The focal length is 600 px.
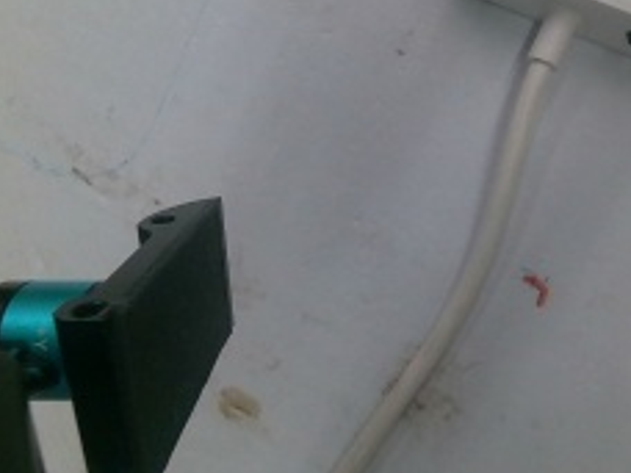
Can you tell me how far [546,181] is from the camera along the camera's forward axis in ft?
0.630

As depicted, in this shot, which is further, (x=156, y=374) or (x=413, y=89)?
(x=413, y=89)

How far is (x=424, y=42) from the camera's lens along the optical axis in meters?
0.205

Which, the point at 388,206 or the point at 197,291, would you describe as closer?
the point at 197,291

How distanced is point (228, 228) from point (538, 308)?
112mm

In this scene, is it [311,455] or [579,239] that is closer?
[579,239]

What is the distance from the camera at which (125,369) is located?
7.5 centimetres

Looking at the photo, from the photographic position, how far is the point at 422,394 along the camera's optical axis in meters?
0.201

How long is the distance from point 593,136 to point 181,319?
0.506 ft

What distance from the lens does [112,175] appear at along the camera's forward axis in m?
0.236

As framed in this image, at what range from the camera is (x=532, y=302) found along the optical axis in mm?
192

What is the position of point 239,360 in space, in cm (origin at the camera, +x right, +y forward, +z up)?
(-2.6, 22.0, -4.5)

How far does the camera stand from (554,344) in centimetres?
18.9

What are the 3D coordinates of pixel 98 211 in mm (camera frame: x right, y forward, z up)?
(-81, 237, 10)

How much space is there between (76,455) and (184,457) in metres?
0.044

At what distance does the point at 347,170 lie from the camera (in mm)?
211
